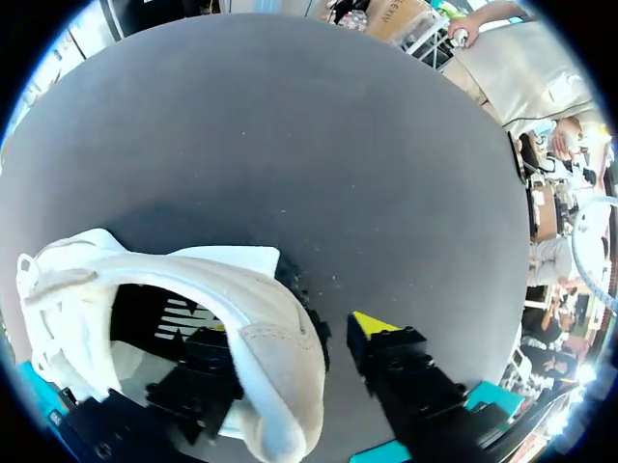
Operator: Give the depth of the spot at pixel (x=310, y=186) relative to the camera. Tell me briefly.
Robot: Depth: 15.8 cm.
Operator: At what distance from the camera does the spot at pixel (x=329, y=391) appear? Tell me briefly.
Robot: 15.6 cm.
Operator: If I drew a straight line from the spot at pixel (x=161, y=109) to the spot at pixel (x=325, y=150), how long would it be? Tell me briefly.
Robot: About 16.3 cm apart.
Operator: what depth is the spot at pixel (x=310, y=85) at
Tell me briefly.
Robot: Roughly 16.2 cm from the viewpoint.
